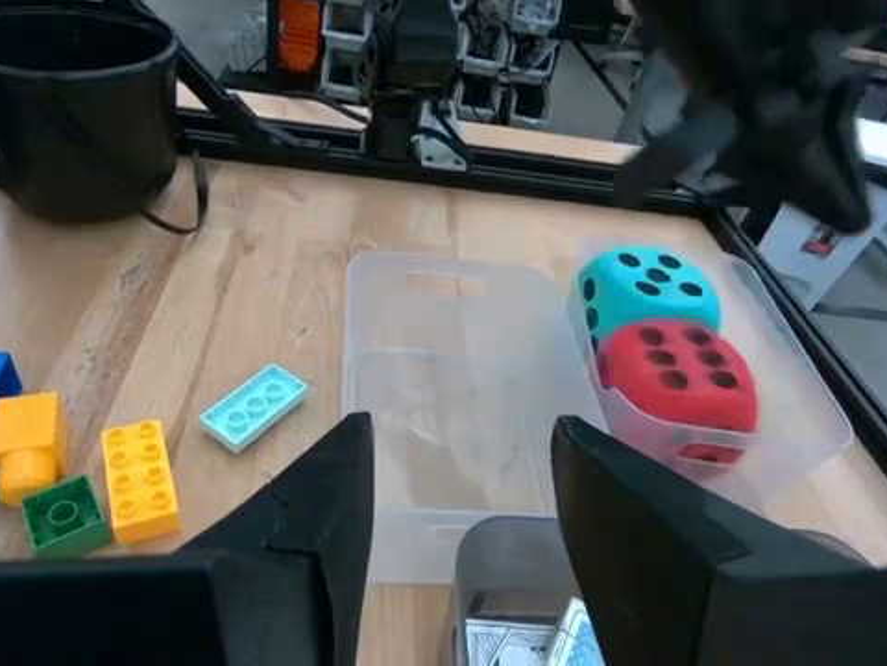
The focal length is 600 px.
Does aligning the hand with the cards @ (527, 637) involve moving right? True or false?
True
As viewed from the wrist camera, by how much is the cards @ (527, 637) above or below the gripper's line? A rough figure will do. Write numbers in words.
Down by seven inches
